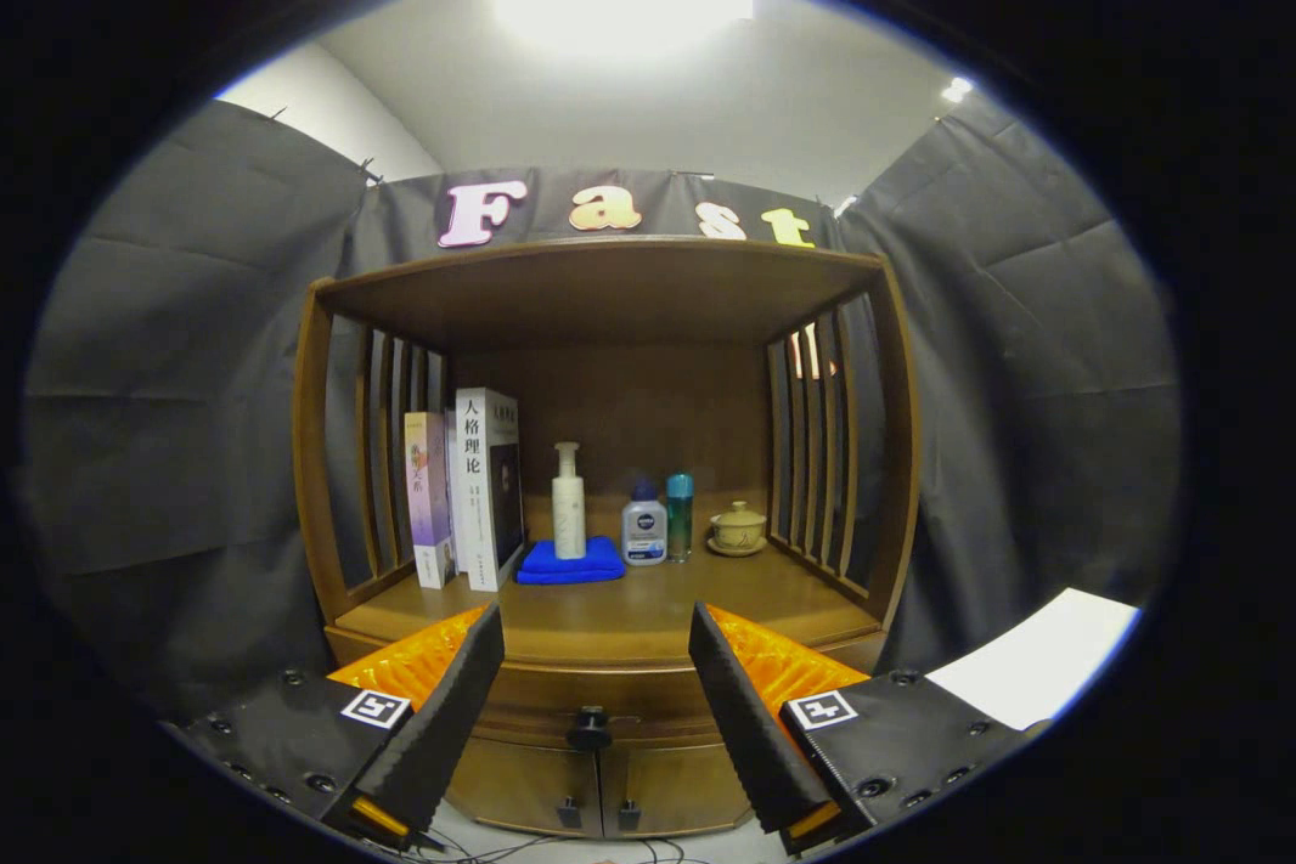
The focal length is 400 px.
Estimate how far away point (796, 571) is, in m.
0.447
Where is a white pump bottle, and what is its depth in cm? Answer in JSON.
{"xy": [567, 484], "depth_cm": 52.4}
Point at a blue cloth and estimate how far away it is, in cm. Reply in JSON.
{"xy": [599, 566], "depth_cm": 47.0}
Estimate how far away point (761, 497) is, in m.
0.611
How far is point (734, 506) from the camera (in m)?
0.551
